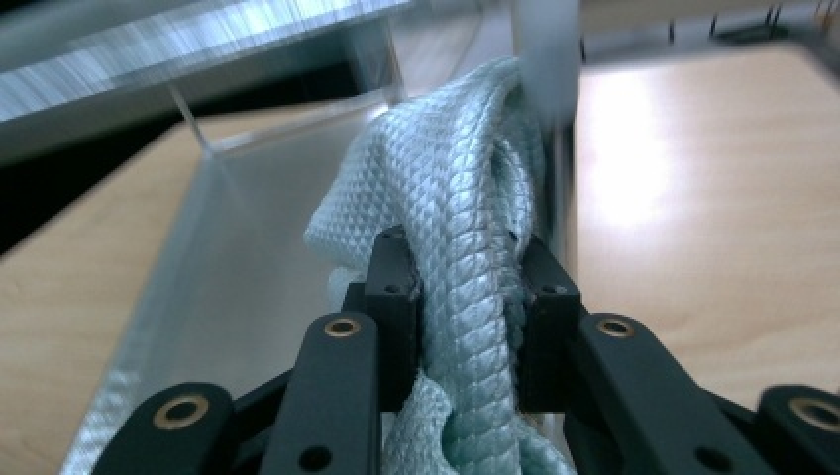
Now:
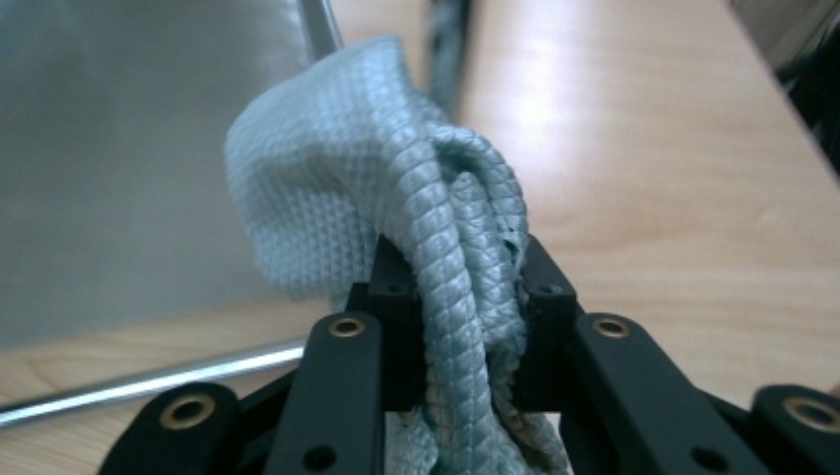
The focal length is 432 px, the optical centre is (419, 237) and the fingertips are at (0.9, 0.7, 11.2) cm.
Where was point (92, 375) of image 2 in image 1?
out of view
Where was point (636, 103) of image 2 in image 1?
[738, 186]
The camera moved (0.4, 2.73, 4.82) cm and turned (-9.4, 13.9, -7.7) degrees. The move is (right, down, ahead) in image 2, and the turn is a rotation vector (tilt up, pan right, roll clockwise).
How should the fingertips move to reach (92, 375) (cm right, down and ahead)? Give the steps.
In image 1: out of view, so can't triangulate
Estimated depth ≈ 15.6 cm
Right of the camera = (x − centre x) × depth / focal length = (92 − 419) × 15.6 / 432 = -11.8 cm
Down from the camera = (y − centre y) × depth / focal length = (375 − 237) × 15.6 / 432 = 5.0 cm
Offset = (right, down, depth) − fingertips = (-11.8, 5.0, 15.6) − (0.9, 0.7, 11.2) = (-12.7, 4.3, 4.4) cm
Is that point where the fingertips would close? no
